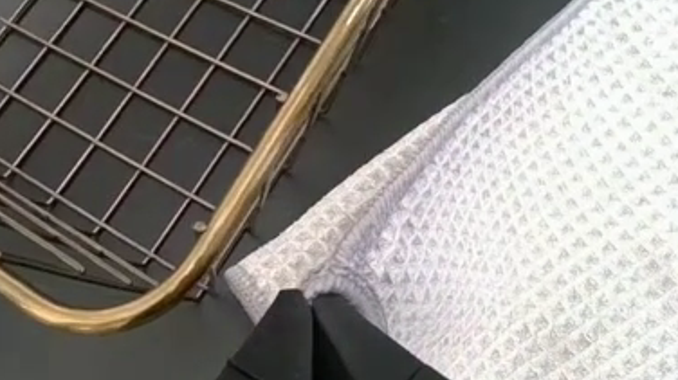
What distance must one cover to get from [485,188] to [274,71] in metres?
0.097

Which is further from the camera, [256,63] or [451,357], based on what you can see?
[256,63]

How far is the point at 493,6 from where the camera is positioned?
260 mm

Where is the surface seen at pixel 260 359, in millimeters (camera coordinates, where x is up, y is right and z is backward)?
(-22, -10, -74)

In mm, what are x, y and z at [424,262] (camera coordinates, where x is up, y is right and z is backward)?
(-25, 29, -208)

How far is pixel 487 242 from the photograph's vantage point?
8.48 inches

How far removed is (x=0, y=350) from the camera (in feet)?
0.675

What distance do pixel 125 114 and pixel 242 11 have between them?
0.069 meters

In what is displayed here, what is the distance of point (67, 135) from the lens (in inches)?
9.37

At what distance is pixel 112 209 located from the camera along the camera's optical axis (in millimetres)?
225

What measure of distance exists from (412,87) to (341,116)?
3.1 cm

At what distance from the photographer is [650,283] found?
211mm

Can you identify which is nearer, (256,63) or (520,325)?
(520,325)

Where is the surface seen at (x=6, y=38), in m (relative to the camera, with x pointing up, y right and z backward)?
(0.072, -0.156, -0.258)

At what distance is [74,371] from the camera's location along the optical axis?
20.3 cm

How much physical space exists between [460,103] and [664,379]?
0.380ft

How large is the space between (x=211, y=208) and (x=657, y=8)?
0.601ft

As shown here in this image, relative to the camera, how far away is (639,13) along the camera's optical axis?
9.38 inches

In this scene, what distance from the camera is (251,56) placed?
25.2 cm

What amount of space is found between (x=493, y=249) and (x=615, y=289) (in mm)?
41
